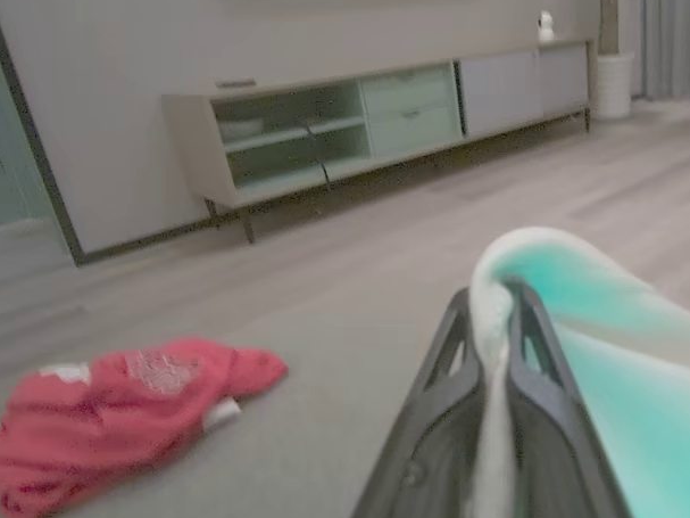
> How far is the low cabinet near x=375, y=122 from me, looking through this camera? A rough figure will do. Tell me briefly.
Approximately 2.2m.
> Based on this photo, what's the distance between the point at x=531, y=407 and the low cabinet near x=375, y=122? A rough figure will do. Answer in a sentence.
It comes to 2.2m.
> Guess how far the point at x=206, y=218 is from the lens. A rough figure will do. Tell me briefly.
Somewhere near 2.3m.
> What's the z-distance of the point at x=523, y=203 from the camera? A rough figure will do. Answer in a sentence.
Its depth is about 1.9m.
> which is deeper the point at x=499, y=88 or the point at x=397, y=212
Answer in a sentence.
The point at x=499, y=88 is farther.
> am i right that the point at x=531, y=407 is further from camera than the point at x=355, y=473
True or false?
false
